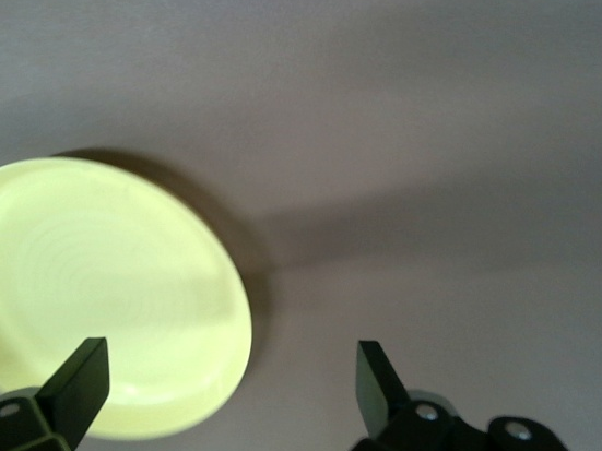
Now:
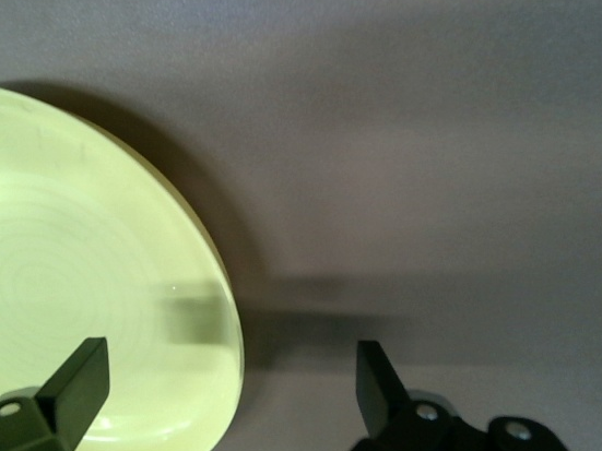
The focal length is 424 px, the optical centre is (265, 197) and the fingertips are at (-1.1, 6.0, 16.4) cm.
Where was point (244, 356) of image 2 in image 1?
[252, 321]
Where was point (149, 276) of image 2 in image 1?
[178, 273]
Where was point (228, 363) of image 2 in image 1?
[240, 329]
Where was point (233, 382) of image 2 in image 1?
[245, 342]
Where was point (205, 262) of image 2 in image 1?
[219, 259]
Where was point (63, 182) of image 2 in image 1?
[113, 215]
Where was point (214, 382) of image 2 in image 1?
[230, 343]
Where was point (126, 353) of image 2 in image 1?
[165, 330]
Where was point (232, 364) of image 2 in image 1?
[243, 329]
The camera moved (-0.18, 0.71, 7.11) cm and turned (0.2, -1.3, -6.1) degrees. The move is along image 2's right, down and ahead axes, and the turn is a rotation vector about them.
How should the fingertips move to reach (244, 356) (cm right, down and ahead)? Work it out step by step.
In image 1: (252, 321)
Lens distortion: small
Corrected for the turn = (252, 321) rotated by (-0.2, 1.3, 6.1) degrees = (248, 321)
Shift in y = 321 - 356 = -35 px
Pixels from centre = 321 - 197 = 124 px
Depth = (focal length × move down - pixels from centre × move ahead) / shift = (424 × 0.71 - 124 × 7.11) / (-35) = (301.04 - 881.64) / (-35) = -580.6 / (-35) = 16.6 cm
Right of the camera = (x - centre x) × depth / focal length = (244 - 265) × 16.6 / 424 = -0.8 cm
Down from the camera = (y - centre y) × depth / focal length = (356 - 197) × 16.6 / 424 = 6.2 cm
From the fingertips = (right, down, depth) - fingertips = (-0.8, 6.2, 16.6) - (-1.1, 6.0, 16.4) = (0.3, 0.2, 0.2) cm
If I closed now, would that point be between the fingertips? yes
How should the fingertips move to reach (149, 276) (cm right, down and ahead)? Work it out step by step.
In image 1: (178, 273)
Lens distortion: small
Corrected for the turn = (178, 273) rotated by (-0.2, 1.3, 6.1) degrees = (180, 265)
Shift in x = 180 - 149 = 31 px
Pixels from centre = 180 - 265 = -85 px
Depth = (focal length × move right - pixels from centre × move ahead) / shift = (424 × (-0.18) - (-85) × 7.11) / 31 = (-76.32 - (-604.35)) / 31 = 528.03 / 31 = 17.0 cm
Right of the camera = (x - centre x) × depth / focal length = (149 - 265) × 17.0 / 424 = -4.7 cm
Down from the camera = (y - centre y) × depth / focal length = (276 - 197) × 17.0 / 424 = 3.2 cm
From the fingertips = (right, down, depth) - fingertips = (-4.7, 3.2, 17.0) - (-1.1, 6.0, 16.4) = (-3.6, -2.8, 0.6) cm
If I closed now, would that point be between the fingertips? no
